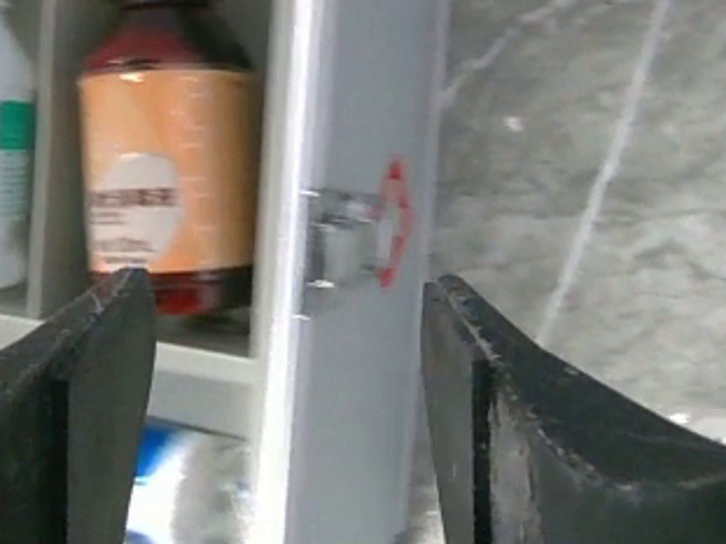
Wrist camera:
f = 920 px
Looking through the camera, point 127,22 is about 22.2 cm away.
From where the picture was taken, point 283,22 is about 20.8 cm away.
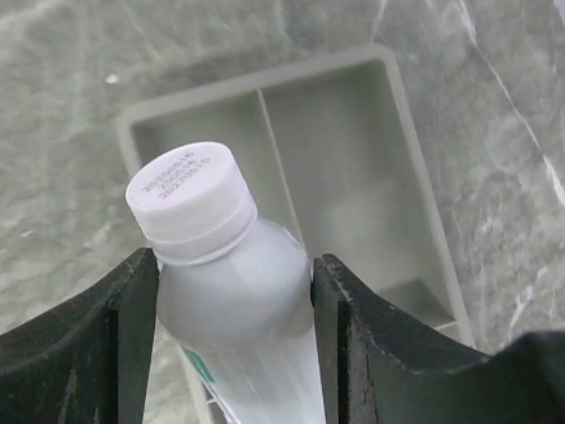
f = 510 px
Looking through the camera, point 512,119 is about 30.6 cm away.
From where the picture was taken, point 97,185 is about 27.1 cm away.
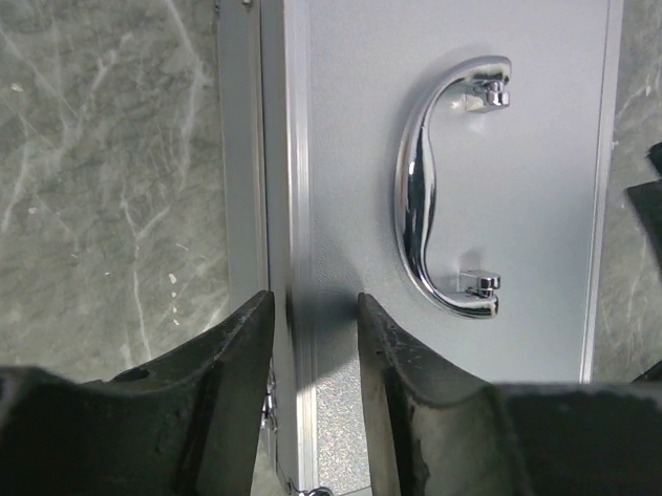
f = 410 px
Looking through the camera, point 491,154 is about 16.2 cm away.
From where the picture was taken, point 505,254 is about 17.1 cm away.
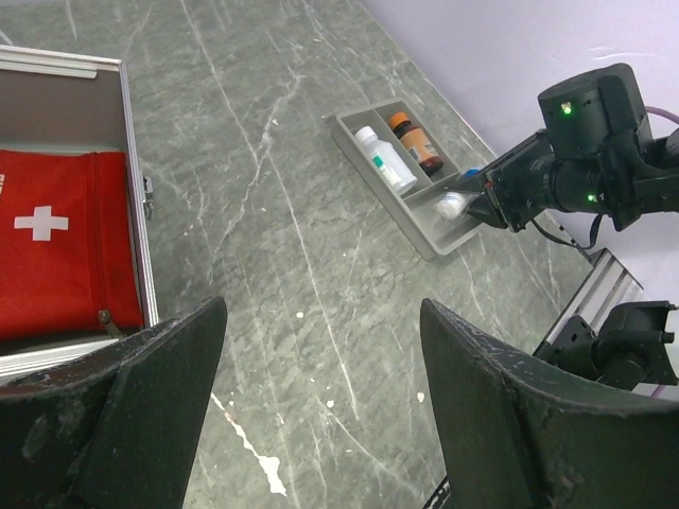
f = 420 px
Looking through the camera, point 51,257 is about 32.8 cm away.
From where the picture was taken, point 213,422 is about 36.1 cm away.
